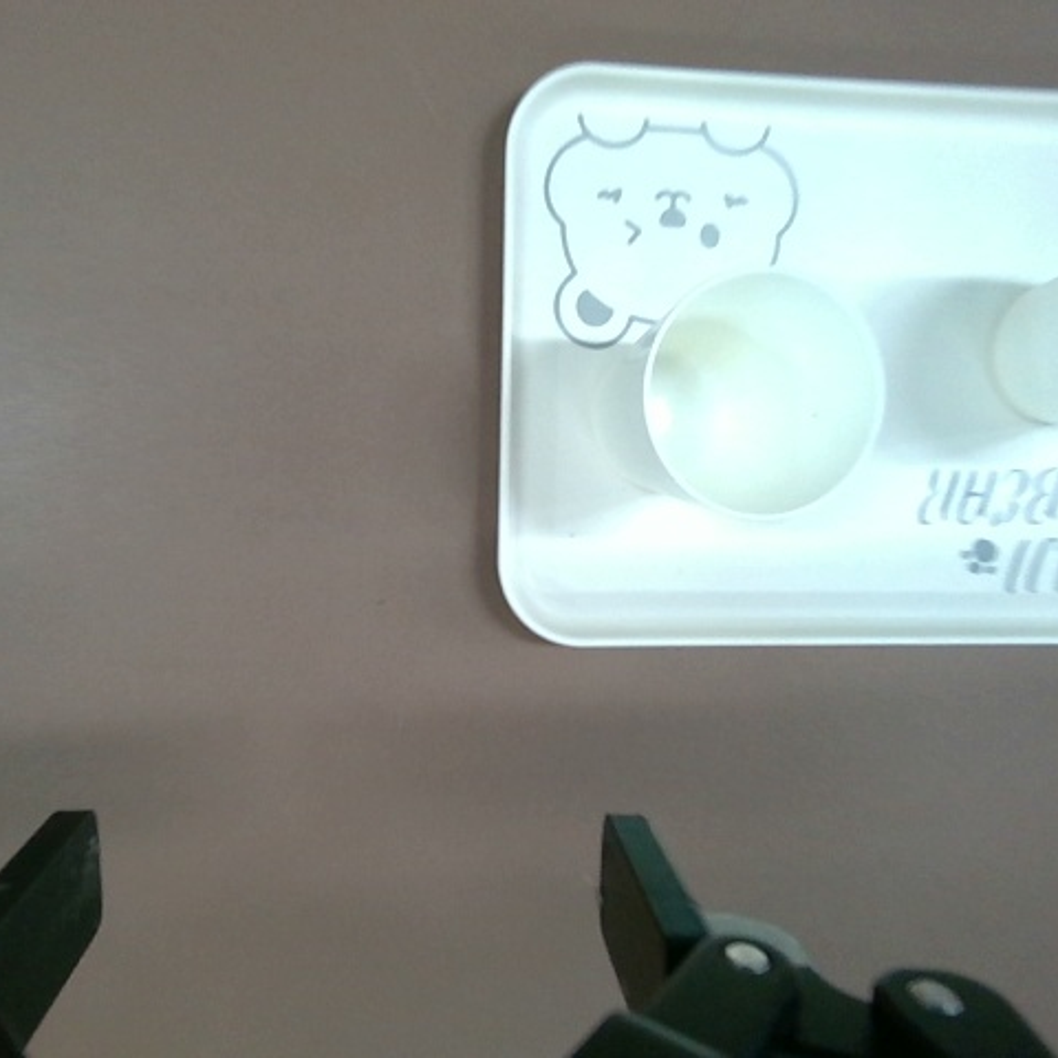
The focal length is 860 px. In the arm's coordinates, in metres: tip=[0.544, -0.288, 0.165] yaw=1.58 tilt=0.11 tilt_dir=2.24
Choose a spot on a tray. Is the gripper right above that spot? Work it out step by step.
Tray: at (929, 199)
Where the gripper would land: (339, 690)
Offset right in the picture ~ 0.244 m
Offset up in the picture ~ 0.194 m
Picture right, in the arm's axes = (cos(yaw), sin(yaw)) = (cos(1.58), sin(1.58)) = (-0.009, 1.000)
Picture up, in the arm's axes = (-sin(yaw), cos(yaw)) = (-1.000, -0.009)
Move = offset right * picture right + offset up * picture up = 0.244 * (-0.009, 1.000) + 0.194 * (-1.000, -0.009) = (-0.196, 0.242) m
Goal = tip + move = (0.544, -0.288) + (-0.196, 0.242) = (0.348, -0.046) m
Distance to move = sqrt((-0.196)**2 + 0.242**2) = 0.311 m
Lined up (within 0.02 m)? 0.311 >= 0.02, so no
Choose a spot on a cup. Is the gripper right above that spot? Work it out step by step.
Cup: at (741, 408)
Where the gripper would land: (339, 690)
Offset right in the picture ~ 0.163 m
Offset up in the picture ~ 0.109 m
Picture right, in the arm's axes = (cos(yaw), sin(yaw)) = (cos(1.58), sin(1.58)) = (-0.009, 1.000)
Picture up, in the arm's axes = (-sin(yaw), cos(yaw)) = (-1.000, -0.009)
Move = offset right * picture right + offset up * picture up = 0.163 * (-0.009, 1.000) + 0.109 * (-1.000, -0.009) = (-0.110, 0.162) m
Goal = tip + move = (0.544, -0.288) + (-0.110, 0.162) = (0.434, -0.126) m
Distance to move = sqrt((-0.110)**2 + 0.162**2) = 0.196 m
Lined up (within 0.02 m)? 0.196 >= 0.02, so no
